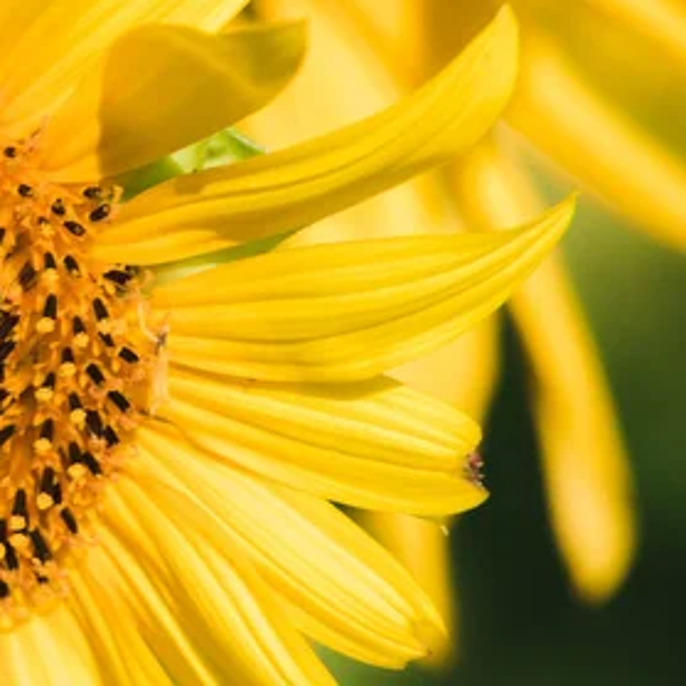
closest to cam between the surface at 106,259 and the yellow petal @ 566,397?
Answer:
the surface at 106,259
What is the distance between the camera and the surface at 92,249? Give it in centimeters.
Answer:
35.8 cm
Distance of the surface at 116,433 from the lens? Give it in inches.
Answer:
14.4 in
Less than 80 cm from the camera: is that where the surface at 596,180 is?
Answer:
yes
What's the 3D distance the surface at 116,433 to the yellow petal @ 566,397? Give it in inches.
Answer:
3.2 in
